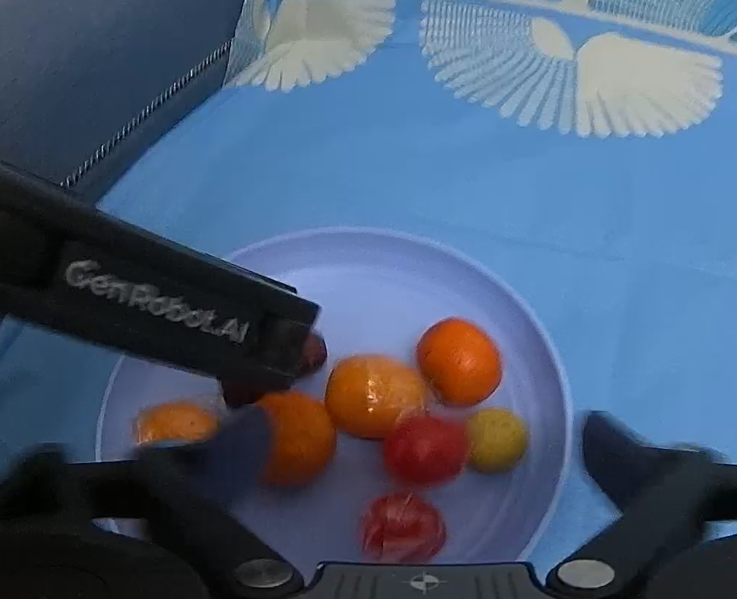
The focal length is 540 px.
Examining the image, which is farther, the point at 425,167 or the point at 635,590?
the point at 425,167

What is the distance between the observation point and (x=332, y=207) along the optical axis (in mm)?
330

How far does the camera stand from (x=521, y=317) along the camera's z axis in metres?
0.231

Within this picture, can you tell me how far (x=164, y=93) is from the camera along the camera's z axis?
0.394 m

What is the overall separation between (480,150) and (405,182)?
5.9 cm

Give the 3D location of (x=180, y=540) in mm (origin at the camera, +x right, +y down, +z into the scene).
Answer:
(-27, 33, 68)

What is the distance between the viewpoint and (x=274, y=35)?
48.3 centimetres

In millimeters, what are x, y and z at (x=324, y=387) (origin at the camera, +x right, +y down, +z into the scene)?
(-20, 39, 239)

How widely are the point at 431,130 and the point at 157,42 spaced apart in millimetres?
228

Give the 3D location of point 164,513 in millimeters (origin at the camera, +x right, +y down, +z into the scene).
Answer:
(-31, 32, 73)

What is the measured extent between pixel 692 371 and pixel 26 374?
347mm

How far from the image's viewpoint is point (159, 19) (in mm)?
369

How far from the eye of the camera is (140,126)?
37.6 cm

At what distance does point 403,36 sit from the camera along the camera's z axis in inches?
17.89

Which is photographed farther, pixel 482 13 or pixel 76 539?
pixel 482 13

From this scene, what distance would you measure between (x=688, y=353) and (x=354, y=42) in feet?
1.284

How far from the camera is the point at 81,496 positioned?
0.077 metres

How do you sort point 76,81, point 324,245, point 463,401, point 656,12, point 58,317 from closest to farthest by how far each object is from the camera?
point 58,317
point 463,401
point 324,245
point 76,81
point 656,12

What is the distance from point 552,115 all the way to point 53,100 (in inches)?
13.72

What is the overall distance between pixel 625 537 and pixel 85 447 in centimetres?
24.8

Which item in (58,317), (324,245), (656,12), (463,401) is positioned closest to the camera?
(58,317)

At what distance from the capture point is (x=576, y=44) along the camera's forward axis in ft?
1.353

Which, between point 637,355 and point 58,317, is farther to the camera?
point 637,355
